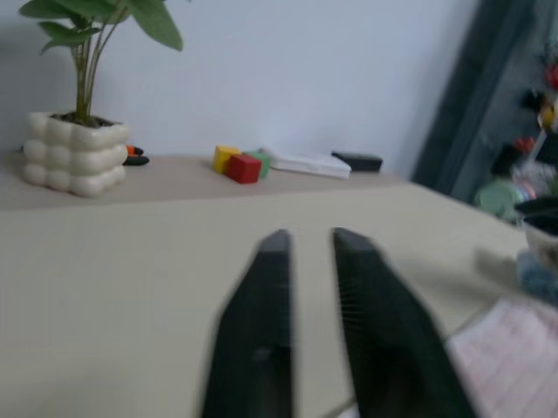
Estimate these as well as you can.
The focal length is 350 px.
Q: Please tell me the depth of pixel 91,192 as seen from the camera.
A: Around 0.393 meters.
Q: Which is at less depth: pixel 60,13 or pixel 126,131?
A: Pixel 60,13.
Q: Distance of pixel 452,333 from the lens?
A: Around 0.302 meters.
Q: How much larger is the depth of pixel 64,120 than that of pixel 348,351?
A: Around 0.331 meters.
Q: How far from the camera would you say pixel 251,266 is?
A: Around 0.076 meters.
